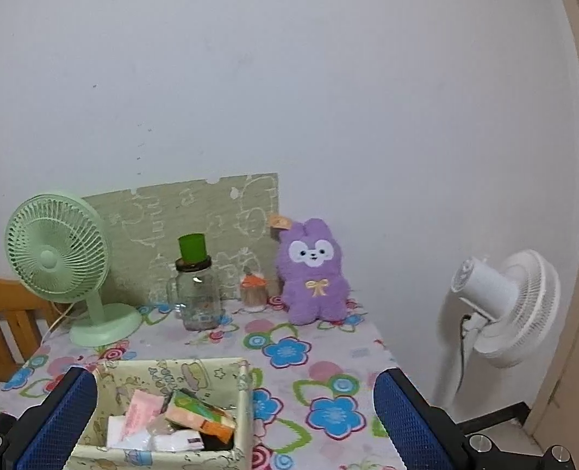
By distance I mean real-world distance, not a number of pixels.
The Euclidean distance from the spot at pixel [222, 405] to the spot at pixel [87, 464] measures twenty centimetres.
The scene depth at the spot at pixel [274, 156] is seventy-two centimetres.
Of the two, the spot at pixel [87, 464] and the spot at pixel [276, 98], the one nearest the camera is the spot at pixel [87, 464].
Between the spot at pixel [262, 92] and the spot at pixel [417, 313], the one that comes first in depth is the spot at pixel [262, 92].
